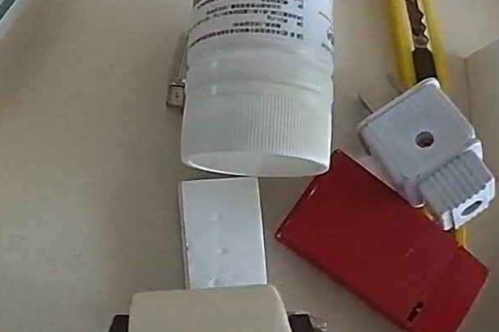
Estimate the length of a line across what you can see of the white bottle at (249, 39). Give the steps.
Real span: about 3.6 cm
Opposite edges: (189, 37), (332, 43)
Span in the image = sqrt((332 - 189)^2 + (43 - 37)^2) = 143 px
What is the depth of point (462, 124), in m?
0.138
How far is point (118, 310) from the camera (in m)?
0.155
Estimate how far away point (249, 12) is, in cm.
11.6
